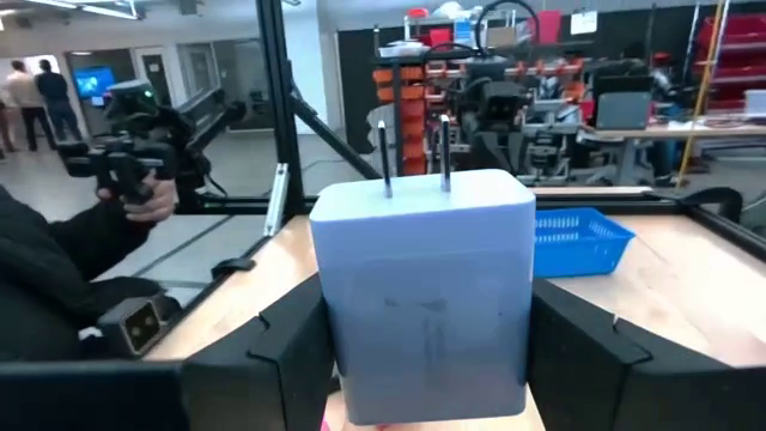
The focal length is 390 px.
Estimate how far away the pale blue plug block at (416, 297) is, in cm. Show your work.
True size ≈ 4.3 cm
Edges: (328, 304), (531, 290)
Apparent size = √((531 − 328)² + (304 − 290)²) = 203 px
Distance from the camera = focal length × true size / apparent size = 390 × 4.3 / 203 = 8.3 cm
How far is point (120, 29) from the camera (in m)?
4.53
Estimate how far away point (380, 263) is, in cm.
7.9
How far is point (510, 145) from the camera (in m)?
0.52
